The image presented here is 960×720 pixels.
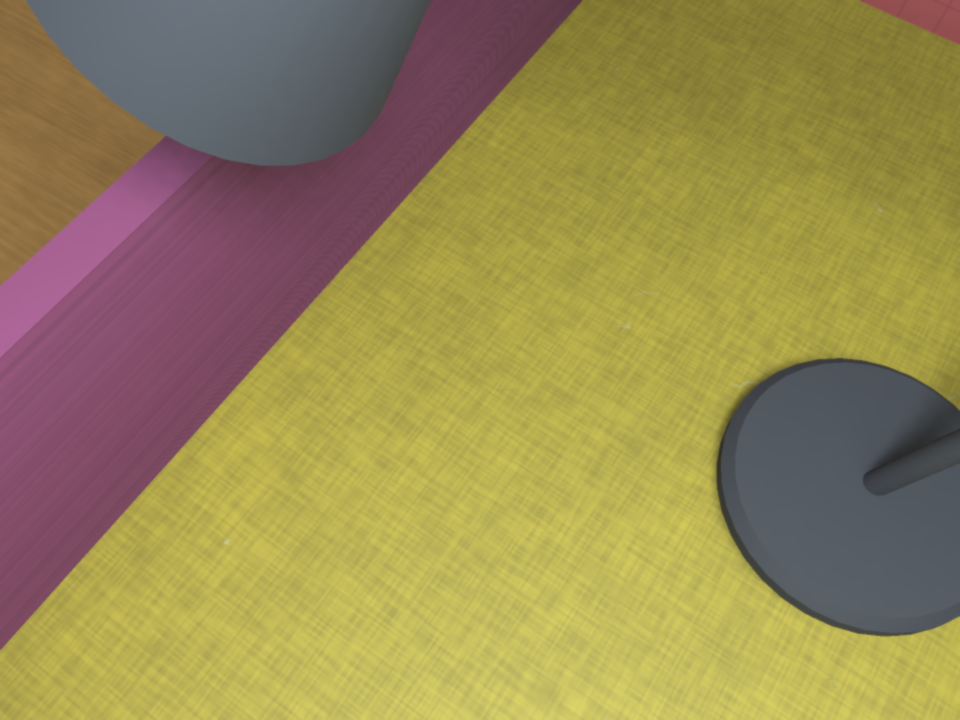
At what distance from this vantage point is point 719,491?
15.89 inches

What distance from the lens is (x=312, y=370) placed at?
1.429 feet

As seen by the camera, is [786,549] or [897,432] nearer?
[786,549]

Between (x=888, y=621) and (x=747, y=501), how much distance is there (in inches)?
2.85

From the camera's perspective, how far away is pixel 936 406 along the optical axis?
1.359 feet

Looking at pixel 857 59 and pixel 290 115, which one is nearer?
pixel 290 115

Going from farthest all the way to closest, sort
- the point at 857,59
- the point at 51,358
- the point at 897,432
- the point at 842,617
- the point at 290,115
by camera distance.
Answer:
the point at 857,59 > the point at 897,432 > the point at 842,617 > the point at 51,358 > the point at 290,115

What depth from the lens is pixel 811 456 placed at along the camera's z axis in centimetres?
40.1

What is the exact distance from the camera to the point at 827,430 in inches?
16.04

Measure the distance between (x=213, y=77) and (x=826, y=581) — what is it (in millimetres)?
314

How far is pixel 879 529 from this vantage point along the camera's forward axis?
15.21 inches

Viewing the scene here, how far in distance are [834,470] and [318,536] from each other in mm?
230

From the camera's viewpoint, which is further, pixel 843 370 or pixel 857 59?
pixel 857 59

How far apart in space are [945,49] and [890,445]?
0.932 ft

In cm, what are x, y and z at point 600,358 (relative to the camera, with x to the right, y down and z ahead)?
(5.9, -0.1, 44.2)

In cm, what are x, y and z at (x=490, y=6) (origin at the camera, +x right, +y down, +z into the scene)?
(0.5, -17.7, 45.2)

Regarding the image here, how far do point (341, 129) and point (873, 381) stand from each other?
305mm

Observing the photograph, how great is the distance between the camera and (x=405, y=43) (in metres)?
0.206

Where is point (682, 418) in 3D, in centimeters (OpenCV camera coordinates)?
(9.6, 2.8, 42.8)

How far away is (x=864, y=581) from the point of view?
0.376 m

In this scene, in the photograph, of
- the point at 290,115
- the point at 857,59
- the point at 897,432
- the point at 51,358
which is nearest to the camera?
the point at 290,115

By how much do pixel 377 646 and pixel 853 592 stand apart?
7.84 inches

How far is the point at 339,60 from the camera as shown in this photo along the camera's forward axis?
191mm
